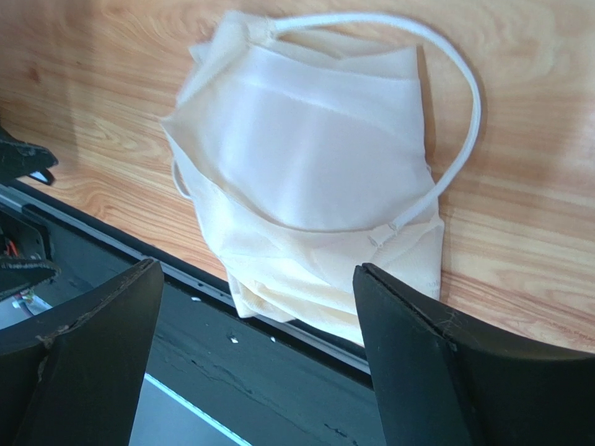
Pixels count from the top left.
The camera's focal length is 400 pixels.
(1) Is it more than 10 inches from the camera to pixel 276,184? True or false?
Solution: False
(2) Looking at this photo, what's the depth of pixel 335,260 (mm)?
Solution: Approximately 186 millimeters
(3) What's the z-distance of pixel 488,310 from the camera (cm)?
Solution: Approximately 20.4 centimeters
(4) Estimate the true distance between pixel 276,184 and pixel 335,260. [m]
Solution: Approximately 0.045 meters
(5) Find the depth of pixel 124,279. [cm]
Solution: Approximately 11.3 centimeters
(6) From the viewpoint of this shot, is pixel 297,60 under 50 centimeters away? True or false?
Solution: True
